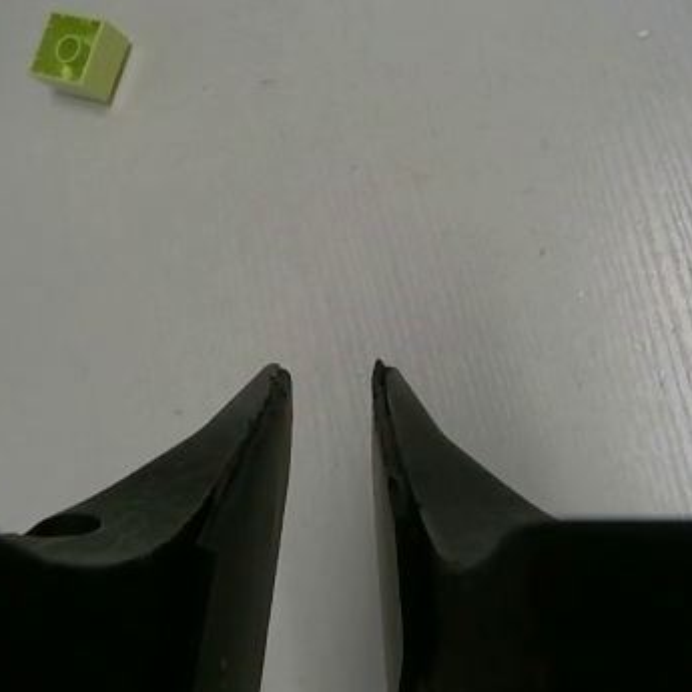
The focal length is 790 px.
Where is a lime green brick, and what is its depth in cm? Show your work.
Location: (79, 57)
Endpoints: (41, 43), (121, 69)
Span in the image = sqrt((121 - 41)^2 + (69 - 43)^2) = 84 px
Real span ≈ 3.8 cm
Depth = focal length * real span / span in the image = 790 * 3.8 / 84 = 35.7 cm
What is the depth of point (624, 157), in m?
0.285
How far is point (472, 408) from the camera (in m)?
0.287
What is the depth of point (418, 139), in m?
0.311
